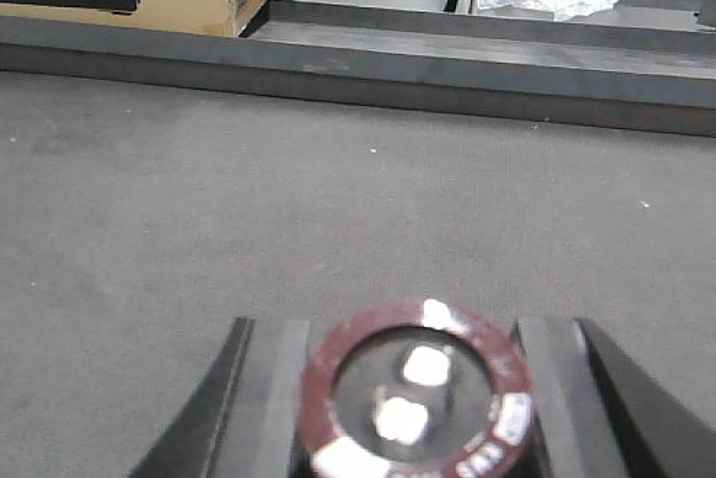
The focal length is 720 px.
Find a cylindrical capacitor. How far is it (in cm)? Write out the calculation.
Pixel: (417, 416)
Edge pixels: (298, 423), (532, 423)
Span in pixels = 532 - 298 = 234 px
Physical span ≈ 2.8 cm
Distance from the camera = focal length * physical span / span in pixels = 720 * 2.8 / 234 = 8.6 cm
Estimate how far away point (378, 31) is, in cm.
118.6
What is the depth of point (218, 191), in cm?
75.2
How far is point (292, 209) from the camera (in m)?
0.731
